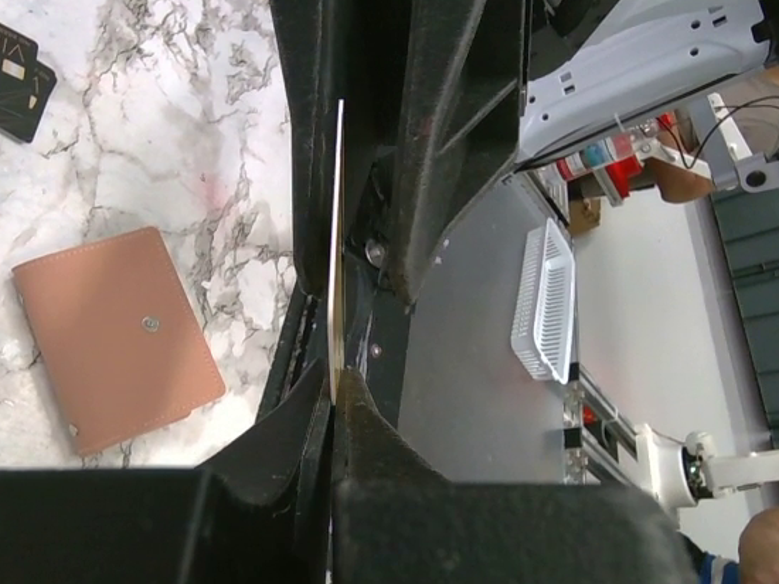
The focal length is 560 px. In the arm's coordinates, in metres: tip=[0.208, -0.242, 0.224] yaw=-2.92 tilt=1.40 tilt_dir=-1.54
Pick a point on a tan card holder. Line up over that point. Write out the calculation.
Tan card holder: at (112, 319)
Where the gripper would land: (34, 469)
Offset right in the picture ~ 0.009 m
Offset up in the picture ~ 0.075 m
Picture right, in the arm's axes = (cos(yaw), sin(yaw)) = (cos(-2.92), sin(-2.92)) = (-0.976, -0.220)
Picture up, in the arm's axes = (-sin(yaw), cos(yaw)) = (0.220, -0.976)
Move = offset right * picture right + offset up * picture up = 0.009 * (-0.976, -0.220) + 0.075 * (0.220, -0.976) = (0.008, -0.075) m
Goal = tip + move = (0.208, -0.242) + (0.008, -0.075) = (0.216, -0.317) m
Length of the move = sqrt(0.008**2 + (-0.075)**2) = 0.075 m
Lined up to begin with (within 0.02 m)? 0.075 >= 0.02, so no
